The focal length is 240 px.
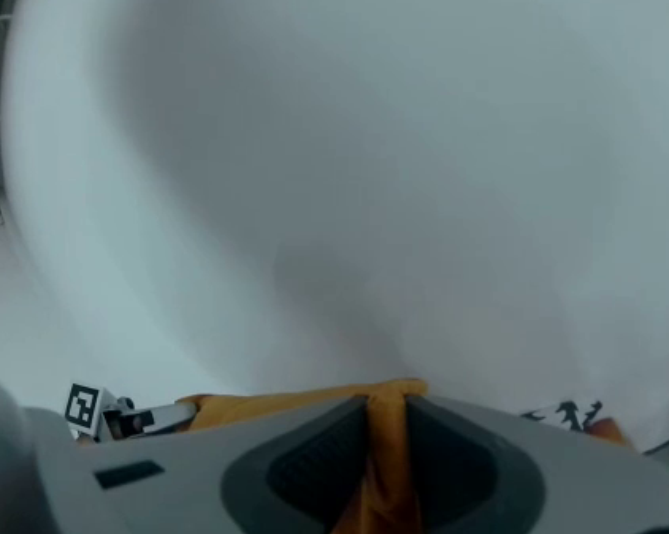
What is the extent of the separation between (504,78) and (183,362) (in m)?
0.70

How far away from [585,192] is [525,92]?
92mm

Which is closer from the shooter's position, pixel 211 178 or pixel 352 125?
pixel 352 125

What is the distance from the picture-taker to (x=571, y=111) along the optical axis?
0.338ft

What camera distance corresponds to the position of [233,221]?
0.851 ft

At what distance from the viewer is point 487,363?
222mm

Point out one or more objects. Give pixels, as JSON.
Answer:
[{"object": "fabric", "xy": [378, 487]}]

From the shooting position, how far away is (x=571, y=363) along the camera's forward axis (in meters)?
0.18

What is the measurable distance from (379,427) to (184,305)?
15.66 inches

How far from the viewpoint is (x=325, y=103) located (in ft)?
0.57

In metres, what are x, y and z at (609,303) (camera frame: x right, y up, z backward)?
(0.271, -0.034, -0.141)

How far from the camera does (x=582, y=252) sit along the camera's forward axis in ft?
0.46

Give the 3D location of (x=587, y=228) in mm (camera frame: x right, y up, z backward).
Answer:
(206, 36, -130)

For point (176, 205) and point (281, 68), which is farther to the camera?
point (176, 205)

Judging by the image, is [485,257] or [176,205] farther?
[176,205]

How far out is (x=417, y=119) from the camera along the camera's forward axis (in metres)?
0.15

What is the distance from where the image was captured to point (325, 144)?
188mm

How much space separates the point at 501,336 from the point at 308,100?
286 millimetres
